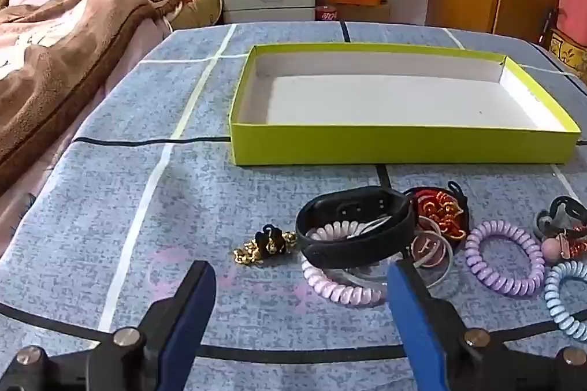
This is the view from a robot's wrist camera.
estimated width of the black wristband @ [367, 204] (millimeters): 60
measured depth of the shallow lime-green box @ [306, 101] (millimeters): 308
dist the shallow lime-green box @ [306, 101] to the black wristband @ [367, 204] (millimeters): 141
